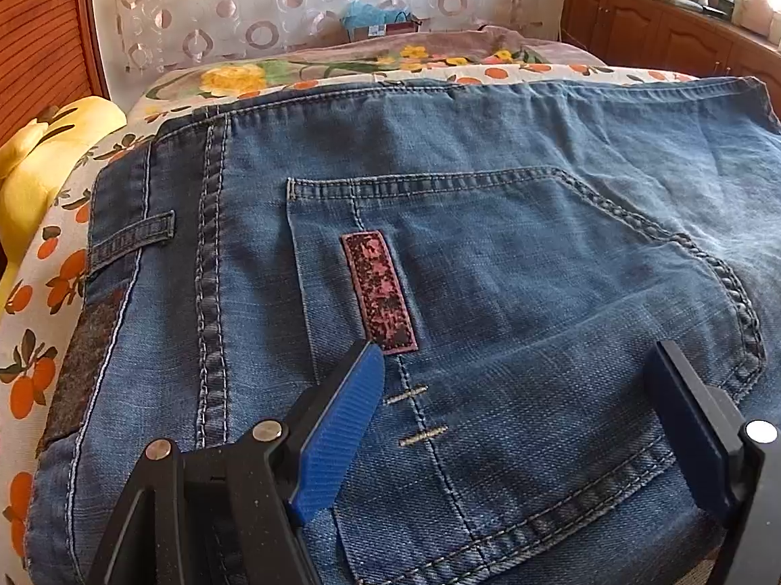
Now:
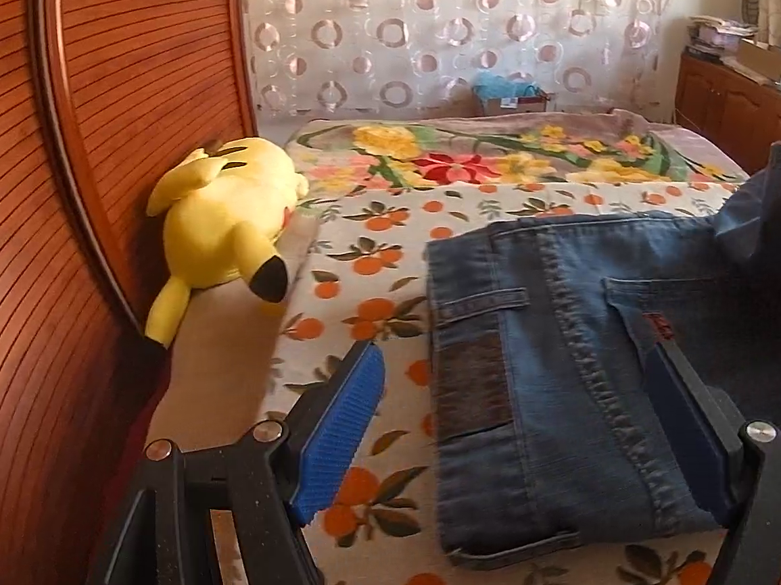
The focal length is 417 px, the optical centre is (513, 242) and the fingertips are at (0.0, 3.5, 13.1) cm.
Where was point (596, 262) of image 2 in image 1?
[288, 156]
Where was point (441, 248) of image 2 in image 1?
[111, 170]
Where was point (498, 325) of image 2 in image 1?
[133, 272]
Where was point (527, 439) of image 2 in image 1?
[80, 458]
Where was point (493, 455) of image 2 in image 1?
[55, 479]
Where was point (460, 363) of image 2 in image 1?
[84, 331]
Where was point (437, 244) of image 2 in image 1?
[111, 165]
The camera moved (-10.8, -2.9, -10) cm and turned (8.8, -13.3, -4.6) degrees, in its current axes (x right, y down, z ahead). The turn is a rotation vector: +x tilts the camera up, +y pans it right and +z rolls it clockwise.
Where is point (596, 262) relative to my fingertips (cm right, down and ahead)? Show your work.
Match in image 1: (288, 156)
Lens distortion: too large to triangulate
Estimated depth ≈ 26.4 cm
Right of the camera = (x - centre x) * depth / focal length = (596 - 513) * 26.4 / 417 = 5.3 cm
Down from the camera = (y - centre y) * depth / focal length = (262 - 242) * 26.4 / 417 = 1.3 cm
Offset = (right, down, depth) - fingertips = (5.3, 1.3, 26.4) - (0.0, 3.5, 13.1) = (5.3, -2.2, 13.3) cm
Would the fingertips close on that exact spot? no
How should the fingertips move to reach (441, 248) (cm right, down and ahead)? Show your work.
Match in image 1: (111, 170)
Lens distortion: too large to triangulate
Estimated depth ≈ 27.3 cm
Right of the camera = (x - centre x) * depth / focal length = (441 - 513) * 27.3 / 417 = -4.7 cm
Down from the camera = (y - centre y) * depth / focal length = (248 - 242) * 27.3 / 417 = 0.4 cm
Offset = (right, down, depth) - fingertips = (-4.7, 0.4, 27.3) - (0.0, 3.5, 13.1) = (-4.7, -3.1, 14.2) cm
Would the fingertips close on that exact spot? no
